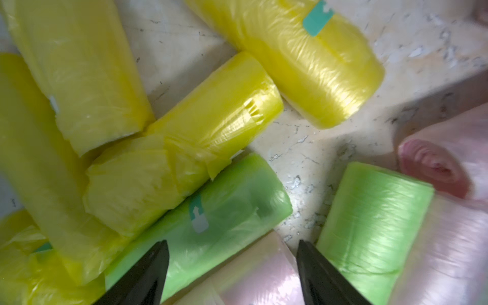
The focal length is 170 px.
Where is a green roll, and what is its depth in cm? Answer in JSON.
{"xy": [382, 201], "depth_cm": 10.6}
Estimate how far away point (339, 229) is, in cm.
12.0
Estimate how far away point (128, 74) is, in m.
0.111
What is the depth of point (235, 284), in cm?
12.2
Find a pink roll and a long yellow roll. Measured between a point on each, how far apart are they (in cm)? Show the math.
Pink roll: at (260, 278), depth ~ 11.7 cm
Long yellow roll: at (153, 169), depth ~ 9.7 cm
Offset across the image ~ 9.6 cm
Depth offset = 11.7 - 9.7 = 2.0 cm
Total distance = sqrt(offset across the image**2 + depth offset**2) = sqrt(9.6**2 + 2.0**2) = 9.8 cm
